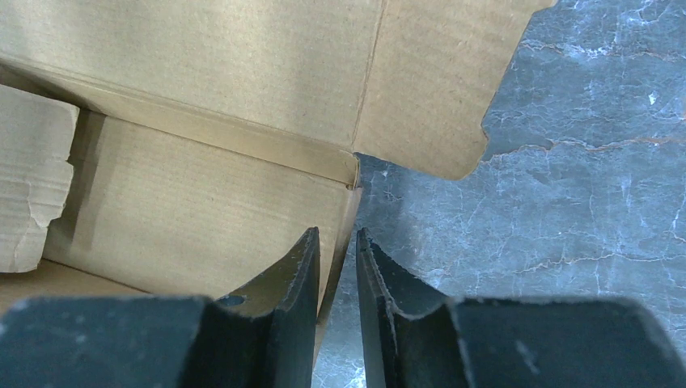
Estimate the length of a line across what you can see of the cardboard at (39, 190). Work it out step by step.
Real span ≈ 8.0 cm
Opposite edges: (39, 96), (39, 259)
Span in pixels = 259 - 96 = 163 px
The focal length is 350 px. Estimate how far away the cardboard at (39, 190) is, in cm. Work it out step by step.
Distance = focal length · real span / span in pixels = 350 · 8.0 / 163 = 17.2 cm
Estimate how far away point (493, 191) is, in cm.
17.5
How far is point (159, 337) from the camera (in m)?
0.031
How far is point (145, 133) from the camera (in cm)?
18.9
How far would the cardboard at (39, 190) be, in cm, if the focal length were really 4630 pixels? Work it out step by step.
Distance = focal length · real span / span in pixels = 4630 · 8.0 / 163 = 227.2 cm
